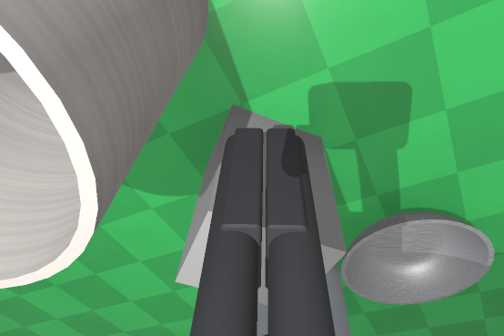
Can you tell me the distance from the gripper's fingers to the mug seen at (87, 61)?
63mm.

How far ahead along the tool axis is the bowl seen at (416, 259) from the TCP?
57mm.

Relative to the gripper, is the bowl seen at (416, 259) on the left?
No.

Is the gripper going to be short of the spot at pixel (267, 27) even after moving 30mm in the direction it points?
Yes.

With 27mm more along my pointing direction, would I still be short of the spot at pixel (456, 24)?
Yes.

